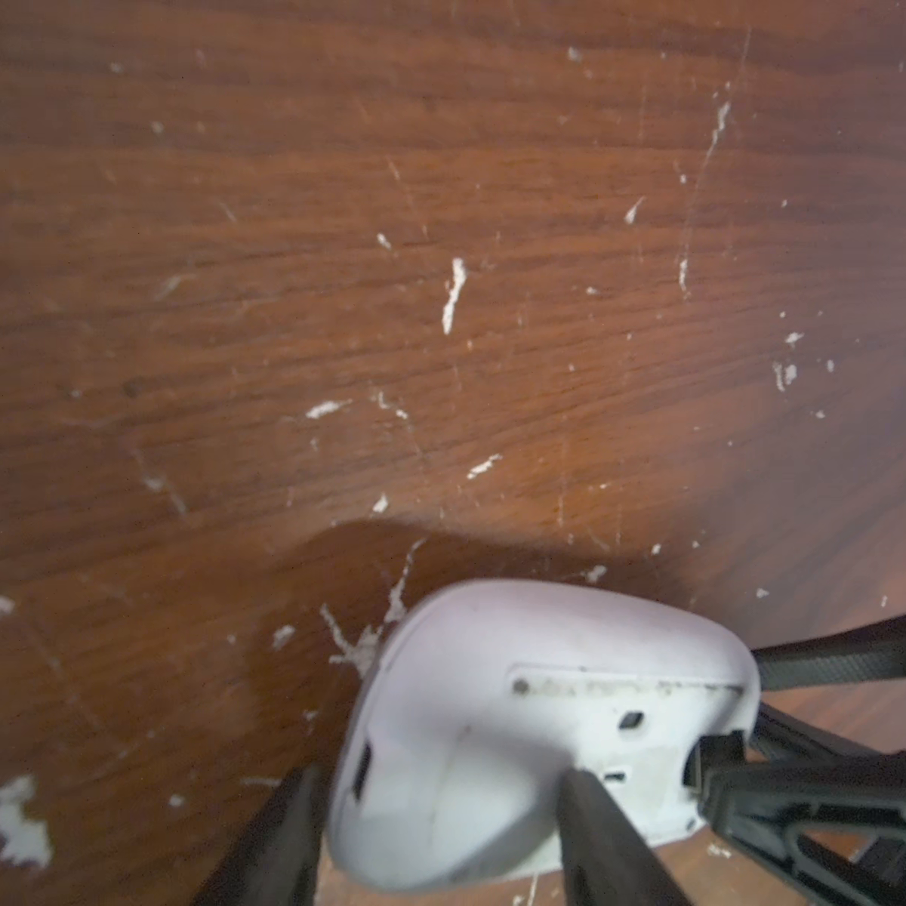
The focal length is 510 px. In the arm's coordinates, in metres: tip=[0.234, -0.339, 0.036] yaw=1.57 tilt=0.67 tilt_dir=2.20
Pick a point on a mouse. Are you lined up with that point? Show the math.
Mouse: pixel (490, 707)
Where the gripper would land if lowered straight down: (432, 766)
Gap right in the picture ≈ 0.006 m
Gap up in the picture ≈ 0.013 m
Picture right, in the arm's axes = (cos(yaw), sin(yaw)) = (cos(1.57), sin(1.57)) = (0.001, 1.000)
Picture up, in the arm's axes = (-sin(yaw), cos(yaw)) = (-1.000, 0.001)
Move = gap right × picture right + gap up × picture up = 0.006 × (0.001, 1.000) + 0.013 × (-1.000, 0.001) = (-0.013, 0.006) m
Goal = tip + move = (0.234, -0.339) + (-0.013, 0.006) = (0.221, -0.333) m
Distance to move = √((-0.013)² + 0.006²) = 0.014 m
Lined up (within 0.02 m)? 0.014 < 0.02, so yes
